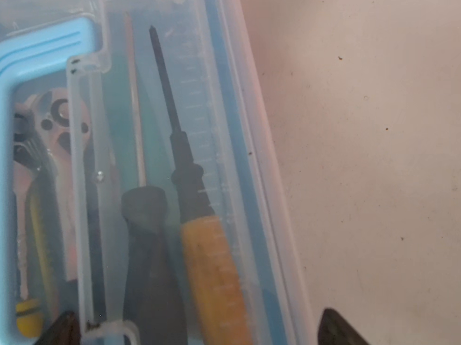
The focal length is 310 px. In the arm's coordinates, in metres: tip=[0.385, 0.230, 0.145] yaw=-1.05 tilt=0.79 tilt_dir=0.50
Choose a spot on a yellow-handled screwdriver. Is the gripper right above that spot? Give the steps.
Yellow-handled screwdriver: at (213, 275)
Spot straight below the gripper: (188, 310)
Offset right in the image ≈ 0.011 m
Offset up in the image ≈ 0.012 m
Image right, in the arm's axes = (cos(yaw), sin(yaw)) = (cos(-1.05), sin(-1.05)) = (0.498, -0.867)
Image up, in the arm's axes = (-sin(yaw), cos(yaw)) = (0.867, 0.498)
Move = offset right × image right + offset up × image up = 0.011 × (0.498, -0.867) + 0.012 × (0.867, 0.498) = (0.016, -0.004) m
Goal = tip + move = (0.385, 0.230) + (0.016, -0.004) = (0.401, 0.226) m
Distance to move = √(0.016² + (-0.004)²) = 0.016 m
Lined up (within 0.02 m)? 0.016 < 0.02, so yes
